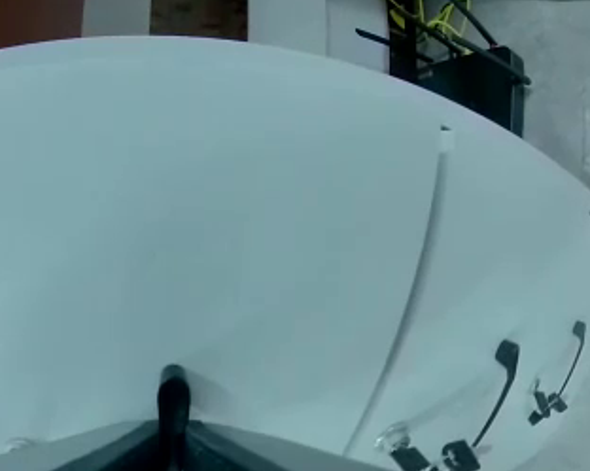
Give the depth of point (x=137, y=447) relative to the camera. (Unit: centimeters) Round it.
~6 cm
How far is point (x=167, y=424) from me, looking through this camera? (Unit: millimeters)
~81 mm
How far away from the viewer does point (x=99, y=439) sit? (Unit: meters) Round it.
~0.06 m
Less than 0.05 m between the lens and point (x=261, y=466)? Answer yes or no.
no
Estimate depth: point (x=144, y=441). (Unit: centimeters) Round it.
~7 cm
